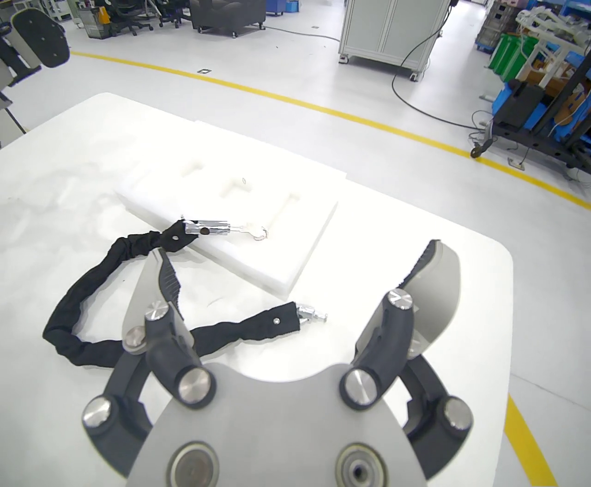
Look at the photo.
camera to the spot at pixel x=375, y=18 distance pls
(in cm) Maybe 206.9 cm.
which one is more distant the spot at pixel x=450, y=207 or the key @ x=247, y=228 The spot at pixel x=450, y=207.
For the spot at pixel x=280, y=107 and the spot at pixel x=78, y=373, which is farther from the camera? The spot at pixel x=280, y=107, by depth.
How far does the spot at pixel x=159, y=401 lie from the point of view of this shot, in cm? Around 21.9 cm.
depth from camera for the spot at pixel x=229, y=60
(in cm) Roughly 242.7 cm.
I'd like the distance from the camera to the spot at pixel x=360, y=286. (in cm) About 29.4 cm from the camera.
